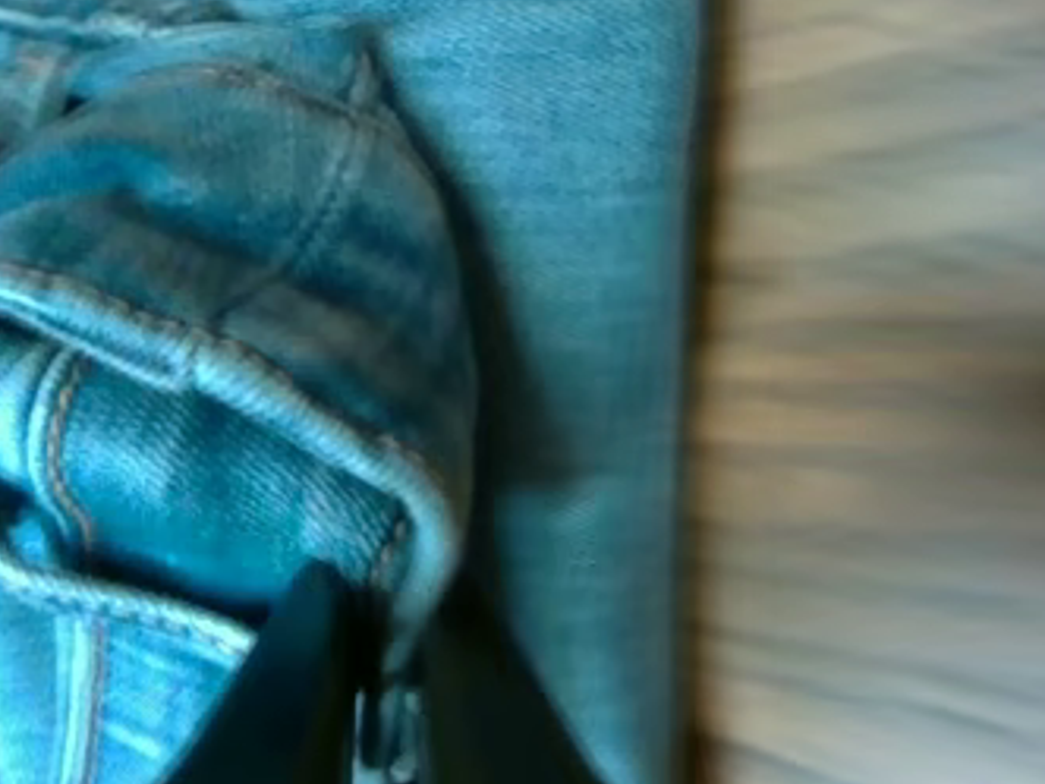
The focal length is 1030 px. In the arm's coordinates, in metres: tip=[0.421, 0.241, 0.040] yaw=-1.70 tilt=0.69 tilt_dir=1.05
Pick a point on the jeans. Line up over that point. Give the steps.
Jeans: at (136, 187)
Spot straight below the gripper: (578, 485)
Offset right in the picture ≈ -0.049 m
Offset up in the picture ≈ 0.035 m
Picture right, in the arm's axes = (cos(yaw), sin(yaw)) = (cos(-1.70), sin(-1.70)) = (-0.129, -0.992)
Picture up, in the arm's axes = (-sin(yaw), cos(yaw)) = (0.992, -0.129)
Move = offset right × picture right + offset up × picture up = -0.049 × (-0.129, -0.992) + 0.035 × (0.992, -0.129) = (0.041, 0.044) m
New position = tip + move = (0.421, 0.241) + (0.041, 0.044) = (0.462, 0.285) m
Distance to move = √(0.041² + 0.044²) = 0.060 m
Lined up before the move (within 0.02 m)? 0.060 ≥ 0.02, so no
